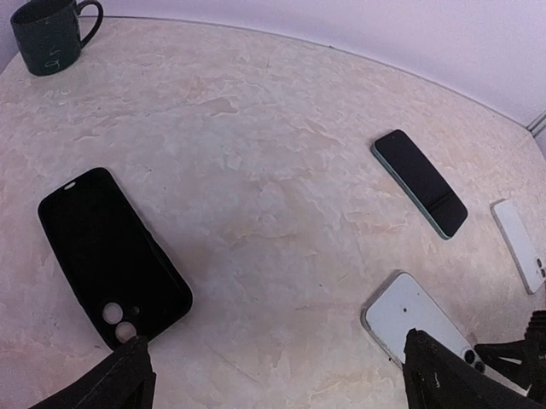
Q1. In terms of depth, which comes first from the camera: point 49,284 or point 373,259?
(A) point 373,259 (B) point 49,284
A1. B

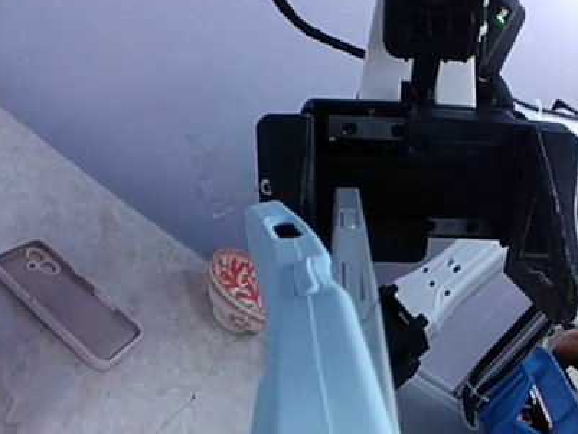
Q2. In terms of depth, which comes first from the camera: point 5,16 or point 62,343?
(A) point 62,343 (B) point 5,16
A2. A

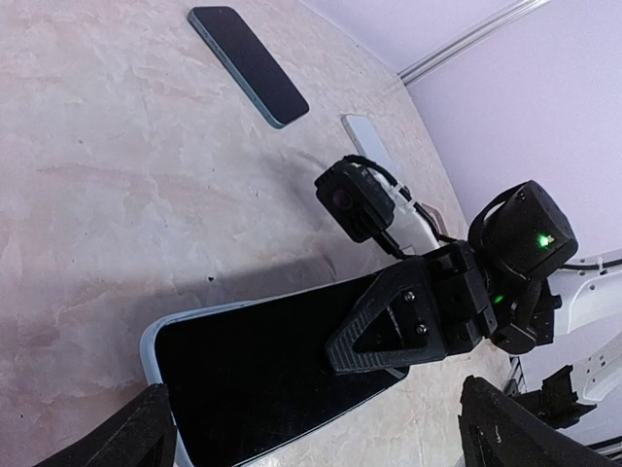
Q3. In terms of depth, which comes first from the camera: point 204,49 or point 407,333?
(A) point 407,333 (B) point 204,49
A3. A

